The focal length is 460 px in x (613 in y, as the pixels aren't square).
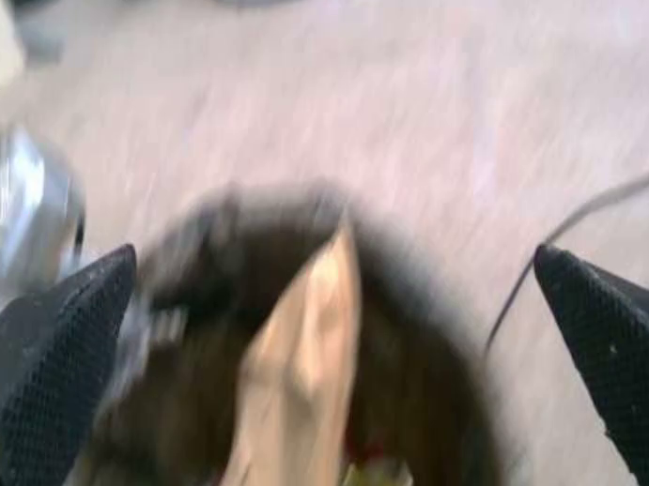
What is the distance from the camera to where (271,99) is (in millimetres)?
1100

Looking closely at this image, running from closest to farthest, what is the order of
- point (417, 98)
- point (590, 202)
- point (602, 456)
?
point (602, 456) → point (590, 202) → point (417, 98)

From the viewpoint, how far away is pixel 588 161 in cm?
80.7

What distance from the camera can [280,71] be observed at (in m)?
1.161

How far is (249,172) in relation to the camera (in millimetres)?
964

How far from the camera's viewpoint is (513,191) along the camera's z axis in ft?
2.630

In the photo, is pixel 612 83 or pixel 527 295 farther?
pixel 612 83

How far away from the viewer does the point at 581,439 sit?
22.40 inches

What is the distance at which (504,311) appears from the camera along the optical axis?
68.5 centimetres

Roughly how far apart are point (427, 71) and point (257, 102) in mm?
396

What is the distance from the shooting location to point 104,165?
1.076 meters

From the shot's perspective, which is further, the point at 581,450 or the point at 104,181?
the point at 104,181

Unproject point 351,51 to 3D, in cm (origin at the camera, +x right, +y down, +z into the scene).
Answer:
(6.6, -35.9, 115.4)

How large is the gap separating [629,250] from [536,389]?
23.3cm

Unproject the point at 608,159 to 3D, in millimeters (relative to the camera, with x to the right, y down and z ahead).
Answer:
(475, -104, 801)

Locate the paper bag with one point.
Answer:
(302, 425)

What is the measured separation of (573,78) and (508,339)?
19.56 inches

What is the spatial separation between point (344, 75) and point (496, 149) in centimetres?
39.5
